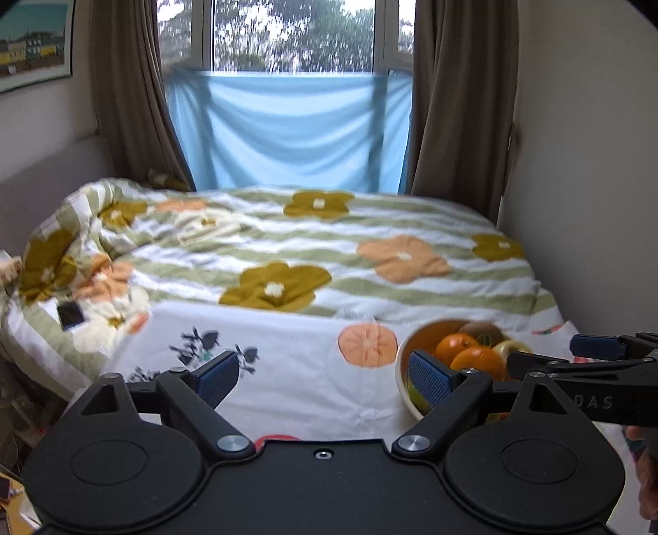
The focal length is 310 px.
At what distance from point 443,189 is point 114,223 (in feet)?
4.941

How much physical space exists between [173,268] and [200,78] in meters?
1.128

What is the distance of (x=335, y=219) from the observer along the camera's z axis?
1.122m

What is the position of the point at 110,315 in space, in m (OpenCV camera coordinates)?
(-0.596, 0.080, 0.701)

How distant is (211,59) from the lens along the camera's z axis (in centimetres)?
120.6

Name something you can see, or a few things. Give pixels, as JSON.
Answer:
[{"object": "bowl", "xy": [405, 362]}]

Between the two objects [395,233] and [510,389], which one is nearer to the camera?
[510,389]

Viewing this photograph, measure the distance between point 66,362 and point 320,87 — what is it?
1542mm

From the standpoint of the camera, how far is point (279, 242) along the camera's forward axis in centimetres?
99.9

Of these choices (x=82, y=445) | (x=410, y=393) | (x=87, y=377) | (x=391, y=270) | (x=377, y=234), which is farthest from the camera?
(x=377, y=234)

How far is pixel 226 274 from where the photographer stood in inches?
33.95

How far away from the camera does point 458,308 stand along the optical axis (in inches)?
29.32

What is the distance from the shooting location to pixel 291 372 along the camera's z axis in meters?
0.365

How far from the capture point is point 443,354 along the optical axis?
0.337m

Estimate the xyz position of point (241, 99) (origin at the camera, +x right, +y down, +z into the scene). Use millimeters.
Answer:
(-428, -973, 1343)

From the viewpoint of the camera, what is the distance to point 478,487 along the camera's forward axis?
44 millimetres

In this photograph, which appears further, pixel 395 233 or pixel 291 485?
pixel 395 233

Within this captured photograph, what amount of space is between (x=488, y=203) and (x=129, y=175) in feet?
6.577
